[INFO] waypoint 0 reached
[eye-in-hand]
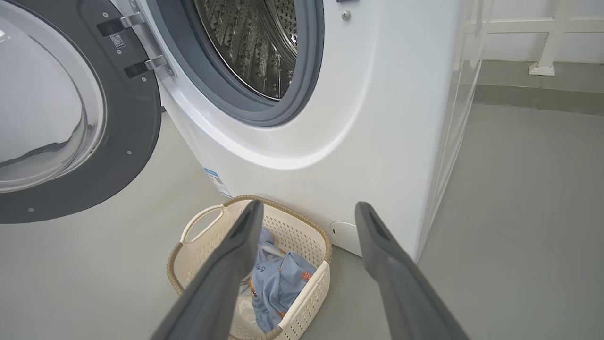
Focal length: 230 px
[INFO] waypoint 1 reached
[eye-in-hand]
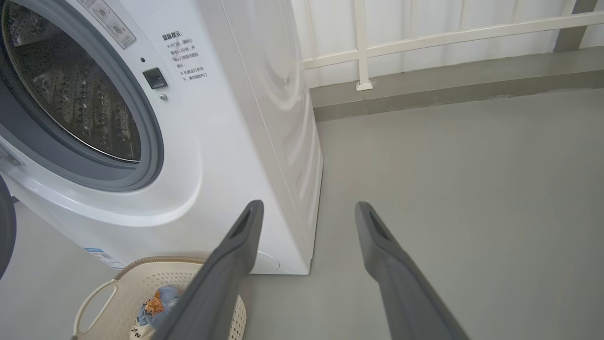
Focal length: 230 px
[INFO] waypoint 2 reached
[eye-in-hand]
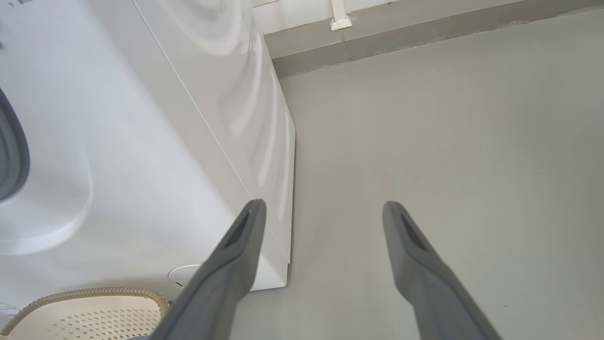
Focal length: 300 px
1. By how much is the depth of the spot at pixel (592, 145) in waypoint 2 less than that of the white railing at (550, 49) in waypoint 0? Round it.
20 cm
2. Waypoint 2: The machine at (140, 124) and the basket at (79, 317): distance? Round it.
39 cm
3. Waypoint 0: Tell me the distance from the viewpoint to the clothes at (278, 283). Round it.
37 cm
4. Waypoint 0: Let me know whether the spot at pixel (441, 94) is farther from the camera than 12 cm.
yes
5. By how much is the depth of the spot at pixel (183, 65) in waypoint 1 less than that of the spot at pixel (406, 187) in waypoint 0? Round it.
5 cm
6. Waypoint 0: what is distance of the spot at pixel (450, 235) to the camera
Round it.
48 cm
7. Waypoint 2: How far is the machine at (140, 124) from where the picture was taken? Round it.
24 cm
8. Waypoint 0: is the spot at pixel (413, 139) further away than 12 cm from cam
yes
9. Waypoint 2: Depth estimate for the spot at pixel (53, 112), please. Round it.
25 cm
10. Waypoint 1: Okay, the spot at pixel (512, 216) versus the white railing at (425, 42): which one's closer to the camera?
the spot at pixel (512, 216)
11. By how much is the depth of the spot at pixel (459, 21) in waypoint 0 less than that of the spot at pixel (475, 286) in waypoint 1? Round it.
26 cm
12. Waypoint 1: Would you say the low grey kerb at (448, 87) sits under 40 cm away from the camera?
no
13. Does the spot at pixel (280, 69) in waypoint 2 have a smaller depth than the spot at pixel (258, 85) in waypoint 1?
no
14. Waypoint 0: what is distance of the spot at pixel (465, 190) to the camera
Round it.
56 cm
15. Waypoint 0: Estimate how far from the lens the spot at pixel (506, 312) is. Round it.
36 cm
